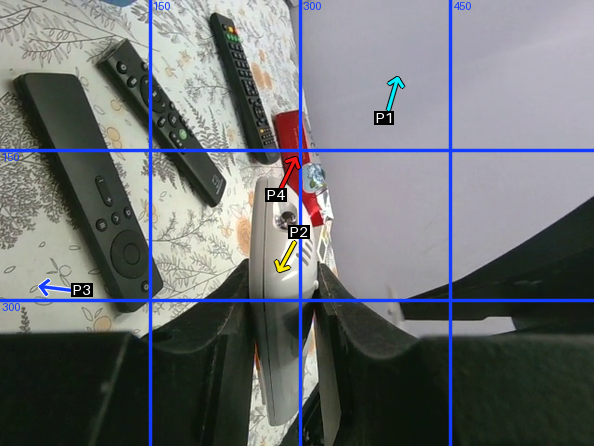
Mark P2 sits 112 millimetres from the camera.
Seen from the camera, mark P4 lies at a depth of 567 millimetres.
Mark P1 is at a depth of 752 millimetres.
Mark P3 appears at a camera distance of 192 millimetres.
